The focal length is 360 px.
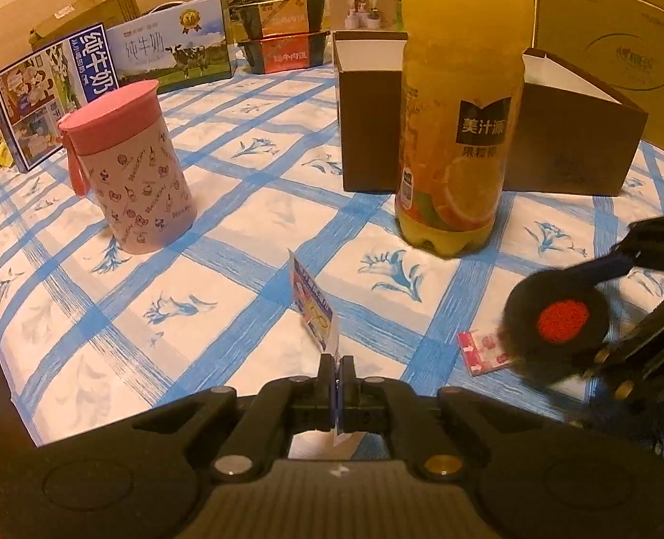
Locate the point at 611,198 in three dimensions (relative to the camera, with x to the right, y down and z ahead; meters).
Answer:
(0.329, -0.086, 0.323)

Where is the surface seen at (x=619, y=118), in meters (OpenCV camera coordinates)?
(0.293, -0.157, 0.255)

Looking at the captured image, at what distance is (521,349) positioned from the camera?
7.25 inches

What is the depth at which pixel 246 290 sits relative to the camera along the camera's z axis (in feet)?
0.837

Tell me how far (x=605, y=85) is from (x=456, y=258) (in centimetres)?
33.5

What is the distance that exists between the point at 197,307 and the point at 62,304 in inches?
5.67

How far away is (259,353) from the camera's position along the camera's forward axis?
0.218 m

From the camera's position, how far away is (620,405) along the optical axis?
0.119 m

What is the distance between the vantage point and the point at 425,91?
198 millimetres

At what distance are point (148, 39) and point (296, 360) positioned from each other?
0.777m

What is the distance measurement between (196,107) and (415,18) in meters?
0.513

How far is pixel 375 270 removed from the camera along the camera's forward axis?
0.869 ft

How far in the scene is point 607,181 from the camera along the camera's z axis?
313 mm

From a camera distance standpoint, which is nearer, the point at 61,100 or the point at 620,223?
the point at 620,223

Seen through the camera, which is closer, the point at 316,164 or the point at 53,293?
the point at 53,293

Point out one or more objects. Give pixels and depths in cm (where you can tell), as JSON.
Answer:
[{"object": "orange juice bottle", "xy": [460, 130], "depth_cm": 20.2}, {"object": "open brown box", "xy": [371, 115], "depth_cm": 27.5}, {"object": "blue-checked tablecloth", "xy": [234, 269], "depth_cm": 27.2}, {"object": "small pink-and-white packet", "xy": [486, 351], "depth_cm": 20.4}, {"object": "pink-lidded cup", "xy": [130, 163], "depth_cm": 24.3}, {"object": "small blue-and-white tissue packet", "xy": [314, 315]}]

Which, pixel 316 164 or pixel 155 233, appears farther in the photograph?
pixel 316 164

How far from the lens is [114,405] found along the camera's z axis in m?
0.190
